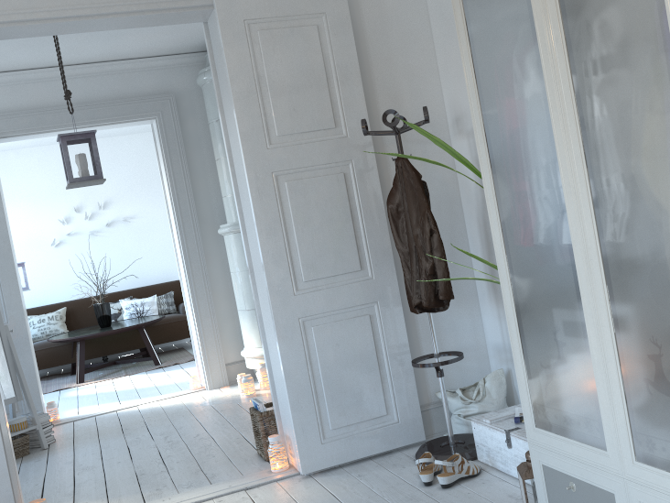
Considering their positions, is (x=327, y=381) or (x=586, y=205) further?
(x=327, y=381)

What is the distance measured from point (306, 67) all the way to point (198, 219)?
10.4ft

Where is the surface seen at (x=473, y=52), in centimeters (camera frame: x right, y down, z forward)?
(95, -136, 555)

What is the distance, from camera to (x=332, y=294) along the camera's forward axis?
4.00 m

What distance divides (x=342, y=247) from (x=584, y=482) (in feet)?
6.44

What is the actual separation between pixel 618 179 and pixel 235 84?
77.3 inches

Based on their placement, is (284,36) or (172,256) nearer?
(284,36)

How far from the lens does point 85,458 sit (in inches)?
206

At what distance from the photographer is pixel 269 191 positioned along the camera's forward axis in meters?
3.91

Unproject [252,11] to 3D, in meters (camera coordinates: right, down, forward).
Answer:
(-0.40, -1.15, 3.91)

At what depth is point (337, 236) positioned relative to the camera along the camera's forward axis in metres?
4.02

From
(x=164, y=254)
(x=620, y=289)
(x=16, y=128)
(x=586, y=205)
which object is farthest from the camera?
(x=164, y=254)

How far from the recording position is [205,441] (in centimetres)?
508

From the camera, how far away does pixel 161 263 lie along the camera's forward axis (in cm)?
1073

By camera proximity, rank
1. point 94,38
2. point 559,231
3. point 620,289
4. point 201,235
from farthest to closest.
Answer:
point 201,235, point 94,38, point 559,231, point 620,289

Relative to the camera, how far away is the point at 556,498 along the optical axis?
2.47 meters

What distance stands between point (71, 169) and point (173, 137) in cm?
188

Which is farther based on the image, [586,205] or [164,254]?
[164,254]

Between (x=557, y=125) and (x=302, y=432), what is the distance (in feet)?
7.56

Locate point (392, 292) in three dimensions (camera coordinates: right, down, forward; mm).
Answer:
(290, 208, 4097)

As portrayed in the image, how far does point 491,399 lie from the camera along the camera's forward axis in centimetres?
405

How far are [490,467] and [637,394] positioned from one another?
3.11 feet

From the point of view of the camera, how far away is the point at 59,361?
30.8 feet
